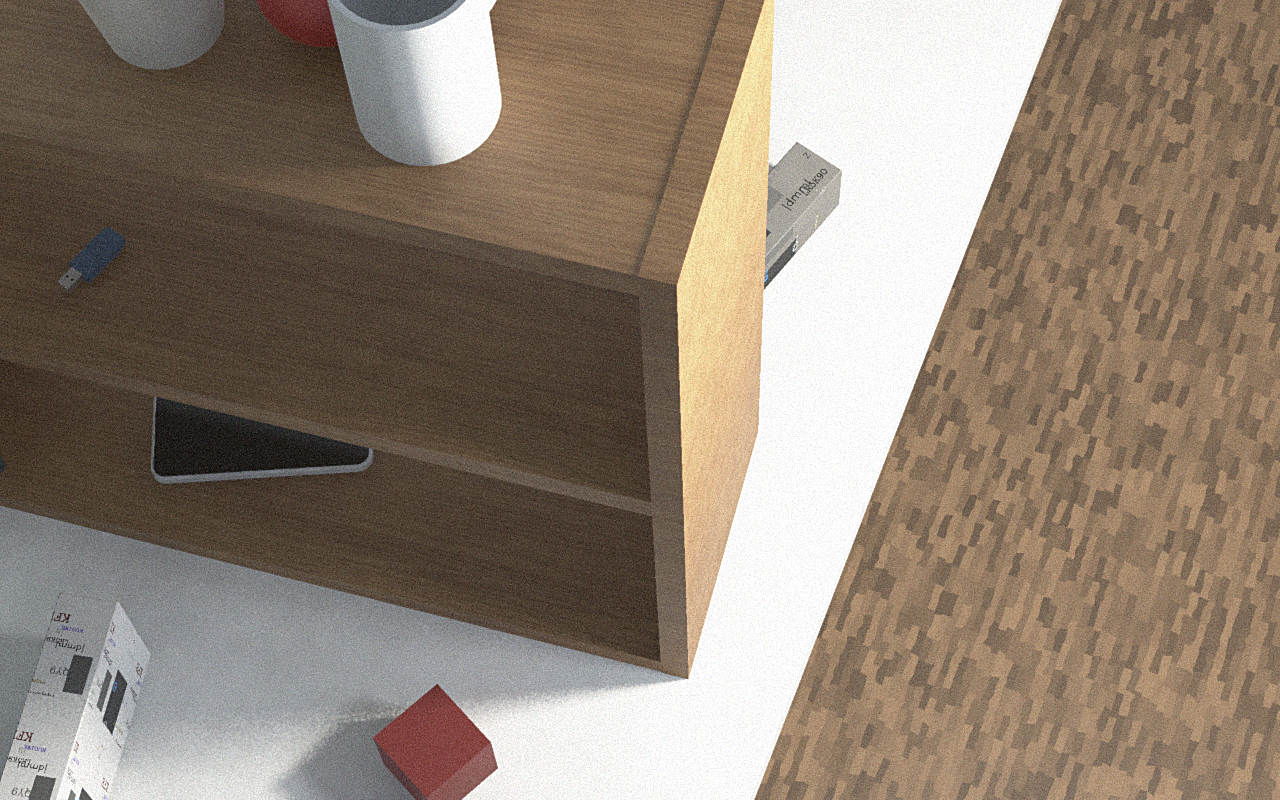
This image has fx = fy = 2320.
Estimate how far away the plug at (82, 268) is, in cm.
131.3
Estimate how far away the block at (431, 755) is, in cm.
138.7
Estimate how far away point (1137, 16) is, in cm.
263.7
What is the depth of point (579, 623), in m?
1.445
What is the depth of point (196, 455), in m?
1.496
